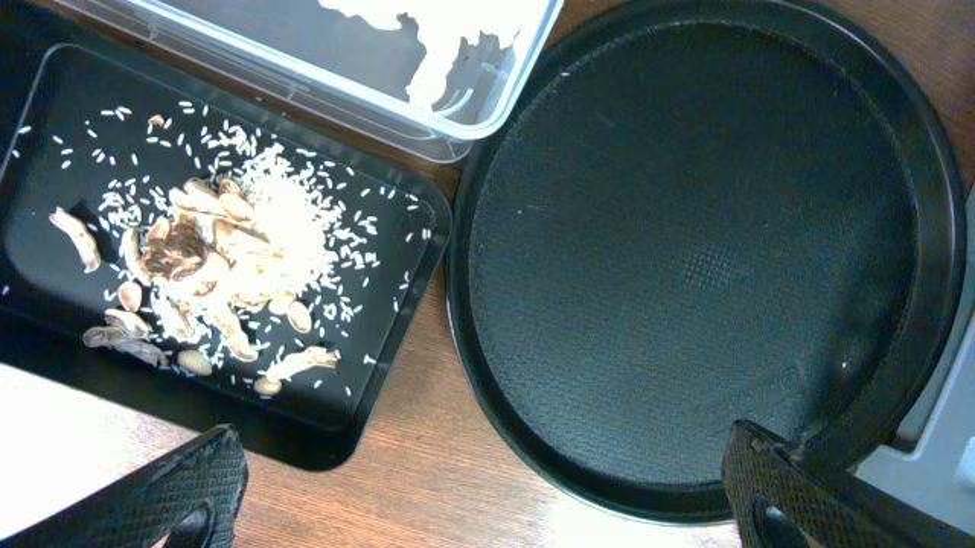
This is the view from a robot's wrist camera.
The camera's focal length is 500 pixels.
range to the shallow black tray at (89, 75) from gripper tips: 13.5 inches
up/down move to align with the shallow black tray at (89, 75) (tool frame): 2.0 inches up
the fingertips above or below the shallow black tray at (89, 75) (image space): below
